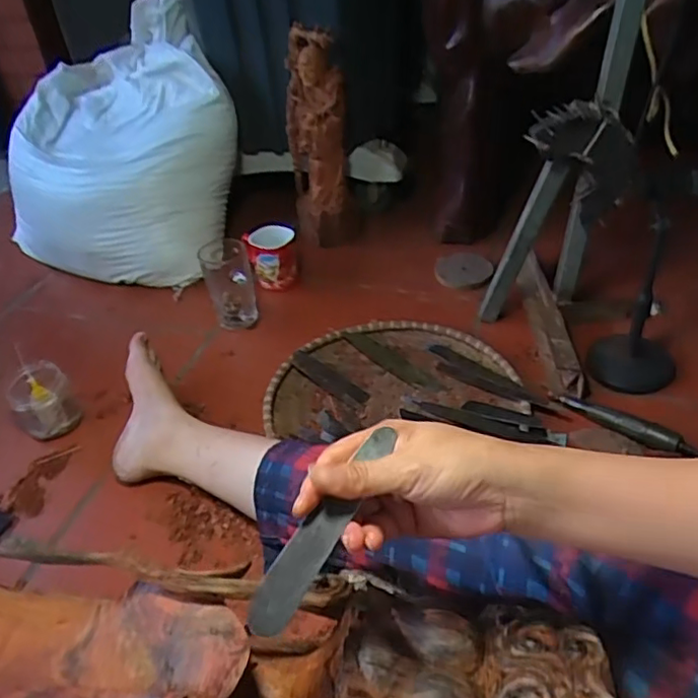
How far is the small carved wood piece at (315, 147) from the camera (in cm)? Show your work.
Endpoints: (317, 28), (315, 243)
Physical span ≈ 39.1 cm
Apparent span = √((317 - 315)² + (243 - 28)²) = 215 px
Focal length ≈ 620 px
Distance = focal length × physical span / apparent span = 620 × 39.1 / 215 = 112.8 cm
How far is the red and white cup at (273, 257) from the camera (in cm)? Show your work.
Endpoints: (269, 223), (269, 290)
Physical span ≈ 11.8 cm
Apparent span = 290 - 223 = 67 px
Distance = focal length × physical span / apparent span = 620 × 11.8 / 67 = 109.2 cm
